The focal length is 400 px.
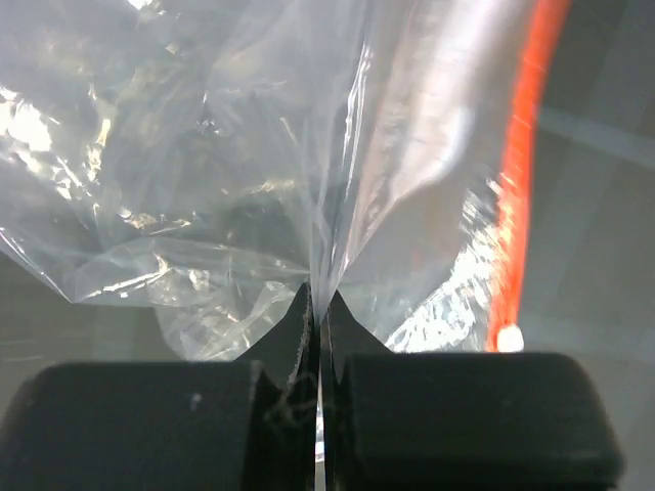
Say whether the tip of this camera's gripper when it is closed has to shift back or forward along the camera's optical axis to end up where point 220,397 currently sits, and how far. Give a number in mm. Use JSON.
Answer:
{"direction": "back", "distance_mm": 117}

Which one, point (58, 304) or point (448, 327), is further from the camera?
point (448, 327)

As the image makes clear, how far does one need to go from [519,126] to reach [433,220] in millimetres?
61

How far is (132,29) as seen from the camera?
0.15 m

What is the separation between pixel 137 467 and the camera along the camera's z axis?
0.096 feet

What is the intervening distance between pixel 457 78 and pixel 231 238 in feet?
0.41

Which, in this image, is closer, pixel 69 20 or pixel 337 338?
pixel 337 338

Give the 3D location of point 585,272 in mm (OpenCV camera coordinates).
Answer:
(147, 14, 228)

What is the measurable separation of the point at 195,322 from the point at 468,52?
6.82 inches

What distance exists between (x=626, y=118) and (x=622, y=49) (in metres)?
0.03

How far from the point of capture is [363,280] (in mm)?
200

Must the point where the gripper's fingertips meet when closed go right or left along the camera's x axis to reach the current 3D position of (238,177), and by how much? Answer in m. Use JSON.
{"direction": "left", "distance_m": 0.035}

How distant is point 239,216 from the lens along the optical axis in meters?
0.18

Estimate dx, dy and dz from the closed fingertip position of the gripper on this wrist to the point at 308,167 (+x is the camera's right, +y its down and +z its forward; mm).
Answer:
(-5, -54, 28)

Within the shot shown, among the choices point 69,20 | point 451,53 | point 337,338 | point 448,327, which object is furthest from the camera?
point 448,327

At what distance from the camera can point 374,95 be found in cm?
17.4

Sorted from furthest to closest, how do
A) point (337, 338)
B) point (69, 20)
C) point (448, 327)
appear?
1. point (448, 327)
2. point (69, 20)
3. point (337, 338)

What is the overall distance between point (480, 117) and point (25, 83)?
0.616ft

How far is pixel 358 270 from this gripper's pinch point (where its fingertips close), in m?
0.05

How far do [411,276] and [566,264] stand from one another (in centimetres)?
9.3

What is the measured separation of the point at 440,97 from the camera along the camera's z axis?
17.9cm

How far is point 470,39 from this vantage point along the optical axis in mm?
173

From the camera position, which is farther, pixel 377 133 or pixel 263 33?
pixel 377 133

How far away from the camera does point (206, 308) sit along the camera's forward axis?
0.612ft

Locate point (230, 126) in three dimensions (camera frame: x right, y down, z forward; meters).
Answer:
(-0.041, -0.050, 0.166)

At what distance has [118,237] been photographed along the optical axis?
0.564 ft

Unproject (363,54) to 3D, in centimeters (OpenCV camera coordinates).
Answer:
(1.5, -8.0, 16.7)
